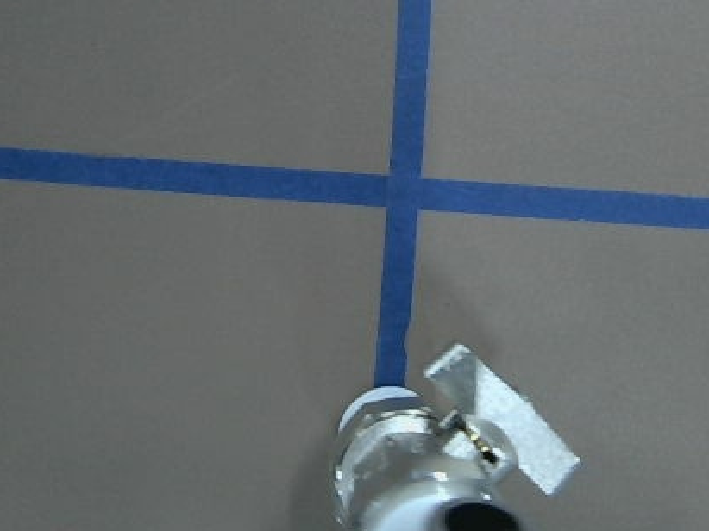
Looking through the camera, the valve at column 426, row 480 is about 186 millimetres away.
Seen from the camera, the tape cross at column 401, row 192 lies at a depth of 246 millimetres.
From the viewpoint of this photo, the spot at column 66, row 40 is 240 millimetres away.
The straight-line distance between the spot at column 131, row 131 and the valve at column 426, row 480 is 138 millimetres.
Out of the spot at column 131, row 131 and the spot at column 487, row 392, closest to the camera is the spot at column 487, row 392.
